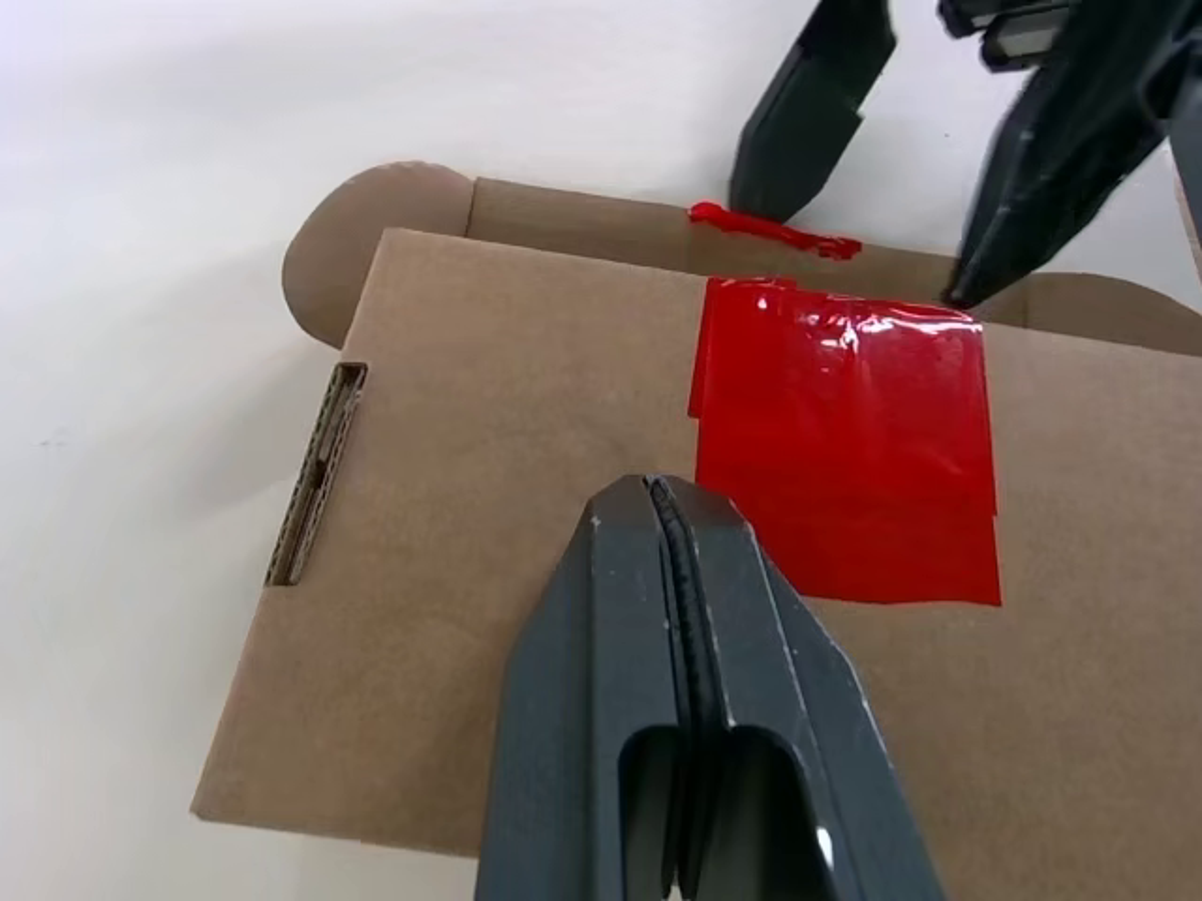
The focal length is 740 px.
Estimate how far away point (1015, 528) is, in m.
0.103
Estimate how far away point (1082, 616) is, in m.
0.098
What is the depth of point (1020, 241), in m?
0.142
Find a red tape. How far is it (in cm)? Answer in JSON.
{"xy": [840, 408], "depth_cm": 10.6}
